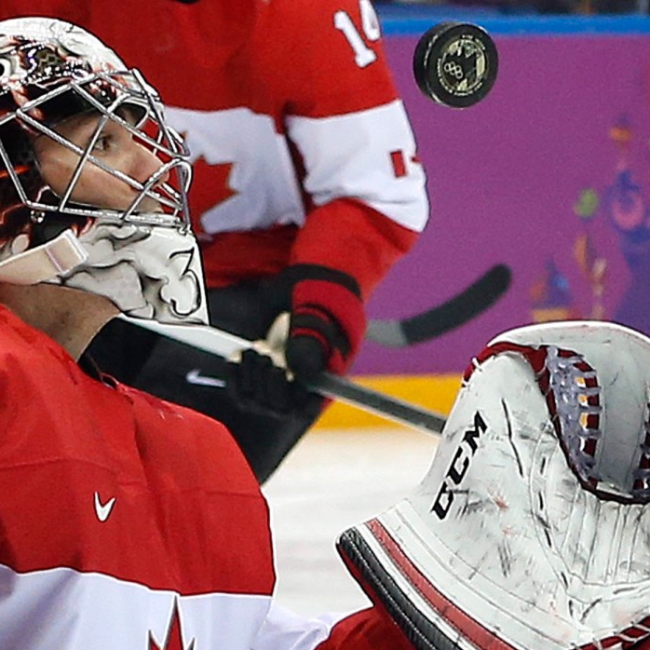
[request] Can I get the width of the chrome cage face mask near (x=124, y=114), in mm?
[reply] ~167 mm.
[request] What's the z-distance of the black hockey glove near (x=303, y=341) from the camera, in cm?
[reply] ~420.2 cm.
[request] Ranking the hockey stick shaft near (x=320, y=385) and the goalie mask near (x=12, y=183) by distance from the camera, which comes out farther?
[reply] The hockey stick shaft.
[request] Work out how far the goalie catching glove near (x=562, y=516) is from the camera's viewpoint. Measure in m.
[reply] ~2.983 m.
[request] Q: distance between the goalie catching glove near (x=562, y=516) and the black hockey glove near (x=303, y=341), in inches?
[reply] ~49.2 in.
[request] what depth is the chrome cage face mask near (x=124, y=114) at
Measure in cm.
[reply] ~285.5 cm.
